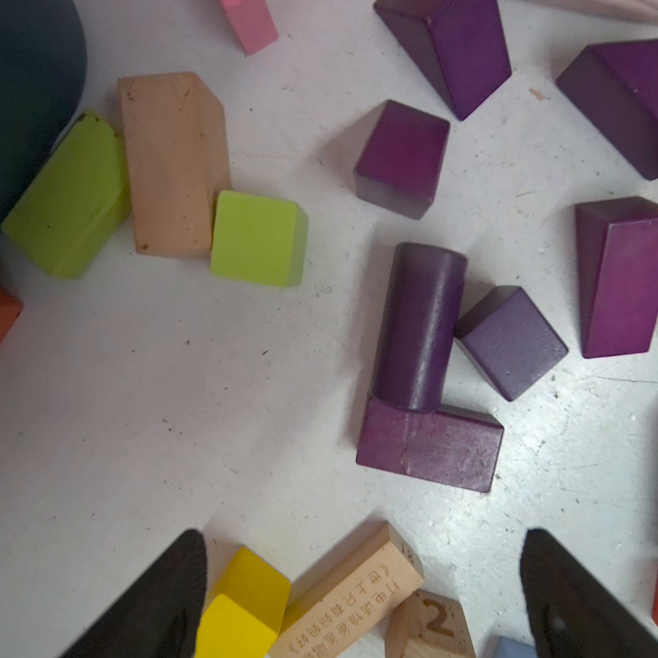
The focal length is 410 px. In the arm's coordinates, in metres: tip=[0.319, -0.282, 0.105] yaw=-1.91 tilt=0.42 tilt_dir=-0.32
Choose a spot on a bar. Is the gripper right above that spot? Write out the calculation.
Bar: at (427, 449)
Spot straight below the gripper: (365, 444)
Gap right in the image ≈ 0.026 m
Gap up in the image ≈ -0.002 m
Image right, in the arm's axes = (cos(yaw), sin(yaw)) = (cos(-1.91), sin(-1.91)) = (-0.333, -0.943)
Image up, in the arm's axes = (-sin(yaw), cos(yaw)) = (0.943, -0.333)
Move = gap right × image right + gap up × image up = 0.026 × (-0.333, -0.943) + (-0.002) × (0.943, -0.333) = (-0.011, -0.024) m
New position = tip + move = (0.319, -0.282) + (-0.011, -0.024) = (0.308, -0.306) m
Distance to move = √((-0.011)² + (-0.024)²) = 0.026 m
Lined up (within 0.02 m)? 0.026 ≥ 0.02, so no
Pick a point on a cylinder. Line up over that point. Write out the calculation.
Cylinder: at (421, 325)
Spot straight below the gripper: (365, 444)
Gap right in the image ≈ 0.022 m
Gap up in the image ≈ 0.047 m
Image right, in the arm's axes = (cos(yaw), sin(yaw)) = (cos(-1.91), sin(-1.91)) = (-0.333, -0.943)
Image up, in the arm's axes = (-sin(yaw), cos(yaw)) = (0.943, -0.333)
Move = gap right × image right + gap up × image up = 0.022 × (-0.333, -0.943) + 0.047 × (0.943, -0.333) = (0.037, -0.036) m
New position = tip + move = (0.319, -0.282) + (0.037, -0.036) = (0.356, -0.318) m
Distance to move = √(0.037² + (-0.036)²) = 0.052 m
Lined up to begin with (within 0.02 m)? 0.052 ≥ 0.02, so no
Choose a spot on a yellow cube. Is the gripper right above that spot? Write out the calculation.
Yellow cube: at (244, 616)
Spot straight below the gripper: (365, 444)
Gap right in the image ≈ -0.049 m
Gap up in the image ≈ -0.061 m
Image right, in the arm's axes = (cos(yaw), sin(yaw)) = (cos(-1.91), sin(-1.91)) = (-0.333, -0.943)
Image up, in the arm's axes = (-sin(yaw), cos(yaw)) = (0.943, -0.333)
Move = gap right × image right + gap up × image up = -0.049 × (-0.333, -0.943) + (-0.061) × (0.943, -0.333) = (-0.041, 0.067) m
New position = tip + move = (0.319, -0.282) + (-0.041, 0.067) = (0.278, -0.215) m
Distance to move = √((-0.041)² + 0.067²) = 0.079 m
Lined up (within 0.02 m)? 0.079 ≥ 0.02, so no
